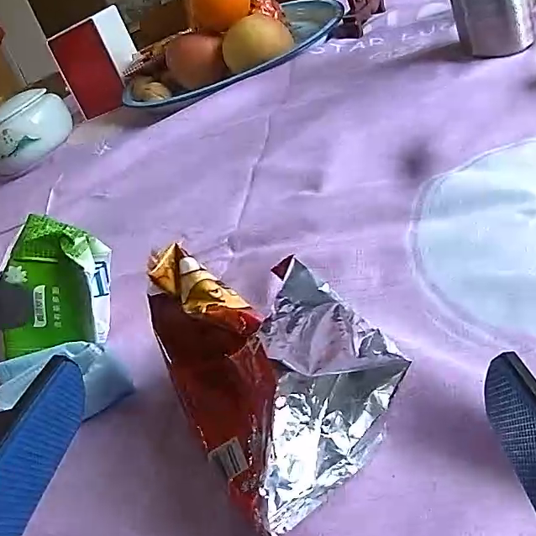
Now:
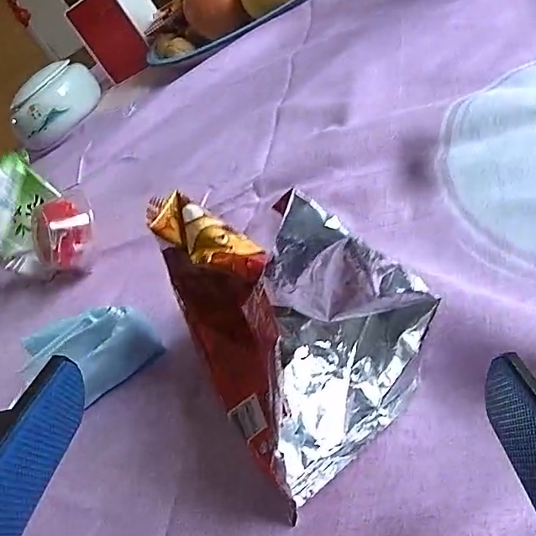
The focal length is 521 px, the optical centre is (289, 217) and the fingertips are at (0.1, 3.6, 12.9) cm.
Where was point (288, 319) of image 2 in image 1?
[279, 371]
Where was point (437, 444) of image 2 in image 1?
[401, 490]
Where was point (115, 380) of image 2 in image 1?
[87, 415]
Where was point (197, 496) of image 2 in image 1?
[168, 531]
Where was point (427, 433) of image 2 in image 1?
[391, 481]
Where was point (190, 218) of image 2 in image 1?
[186, 270]
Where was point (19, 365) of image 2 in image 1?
out of view
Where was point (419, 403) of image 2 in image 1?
[384, 454]
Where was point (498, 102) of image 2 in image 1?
[468, 183]
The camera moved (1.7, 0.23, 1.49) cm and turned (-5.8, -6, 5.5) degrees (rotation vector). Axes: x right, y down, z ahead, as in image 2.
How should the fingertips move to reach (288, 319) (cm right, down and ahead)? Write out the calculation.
In image 1: (279, 371)
Lens distortion: small
With the camera's turn undone = (279, 371) rotated by (5.8, 6, -5.5) degrees = (345, 313)
Shift in x = 345 − 288 = 57 px
Pixels from centre = 345 − 289 = 56 px
Depth = (focal length × move right − pixels from centre × move ahead) ÷ shift = (521 × 1.7 − 56 × 1.49) ÷ 57 = (885.7 − 83.44) ÷ 57 = 802.26 ÷ 57 = 14.1 cm
Right of the camera = (x − centre x) × depth ÷ focal length = (288 − 289) × 14.1 ÷ 521 = 0.0 cm
Down from the camera = (y − centre y) × depth ÷ focal length = (319 − 217) × 14.1 ÷ 521 = 2.8 cm
From the fingertips = (right, down, depth) − fingertips = (0.0, 2.8, 14.1) − (0.1, 3.6, 12.9) = (-0.1, -0.8, 1.2) cm
Between the fingers? maybe
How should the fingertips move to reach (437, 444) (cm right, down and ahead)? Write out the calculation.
In image 1: (401, 490)
Lens distortion: too large to triangulate
Depth ≈ 14.2 cm
Right of the camera ≈ 4.5 cm
Down from the camera ≈ 6.9 cm
From the fingertips = (right, down, depth) − fingertips = (4.5, 6.9, 14.2) − (0.1, 3.6, 12.9) = (4.4, 3.3, 1.3) cm
Between the fingers? no
